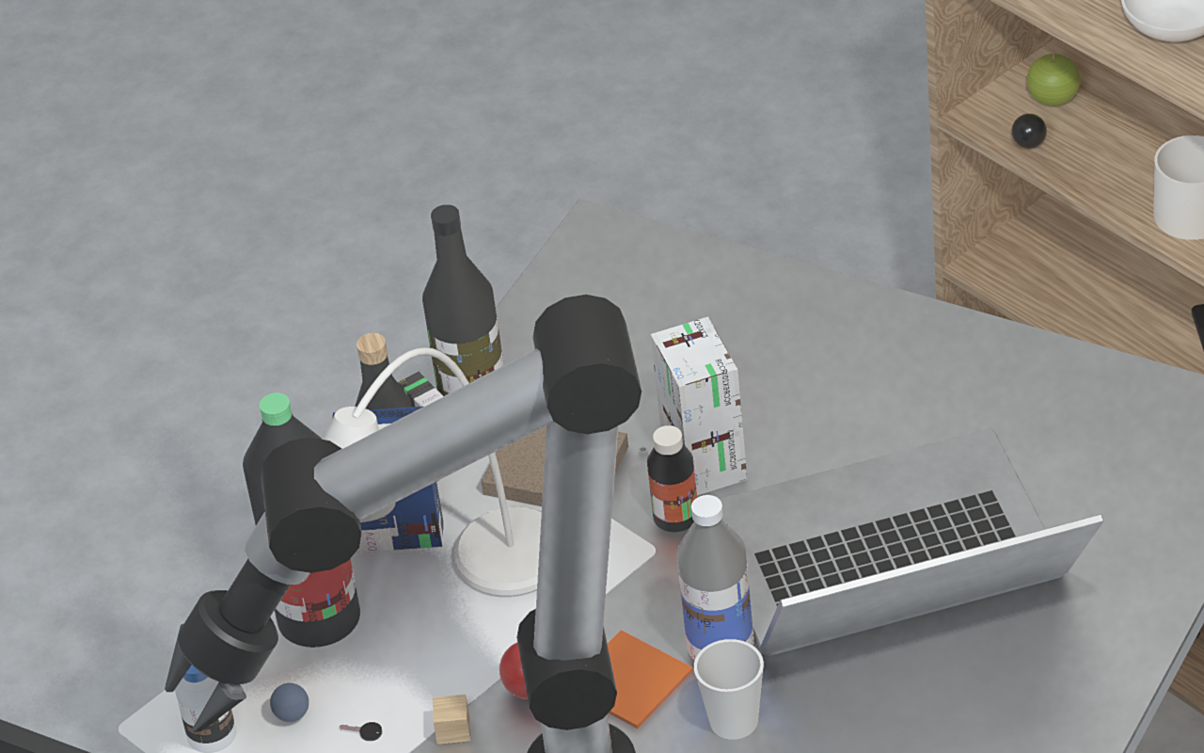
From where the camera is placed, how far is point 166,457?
5.31m

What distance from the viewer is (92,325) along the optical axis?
5.53 metres

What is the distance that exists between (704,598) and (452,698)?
0.28 meters

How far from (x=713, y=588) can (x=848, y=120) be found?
212.9 centimetres

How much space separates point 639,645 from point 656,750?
0.14m

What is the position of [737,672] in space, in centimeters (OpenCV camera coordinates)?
(13.6, 29.6, 372.8)

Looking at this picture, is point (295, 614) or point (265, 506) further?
point (295, 614)

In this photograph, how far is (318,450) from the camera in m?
3.42

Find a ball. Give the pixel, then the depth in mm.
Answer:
[289,702], 3763 mm

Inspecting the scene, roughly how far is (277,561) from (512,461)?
63.2 centimetres

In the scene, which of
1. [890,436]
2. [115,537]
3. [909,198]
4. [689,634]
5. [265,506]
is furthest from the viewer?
[909,198]

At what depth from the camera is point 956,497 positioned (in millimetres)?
3921

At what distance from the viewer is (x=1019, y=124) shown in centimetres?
446.0

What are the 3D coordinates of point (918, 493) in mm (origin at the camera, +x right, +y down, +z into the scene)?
(334, 124, 3930)

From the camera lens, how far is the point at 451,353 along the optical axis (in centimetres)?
396.9

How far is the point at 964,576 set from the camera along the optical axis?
370.5 cm

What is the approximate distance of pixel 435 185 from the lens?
18.670ft

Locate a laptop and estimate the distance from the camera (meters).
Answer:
(891, 534), 3.890 meters

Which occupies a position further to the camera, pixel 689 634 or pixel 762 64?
pixel 762 64
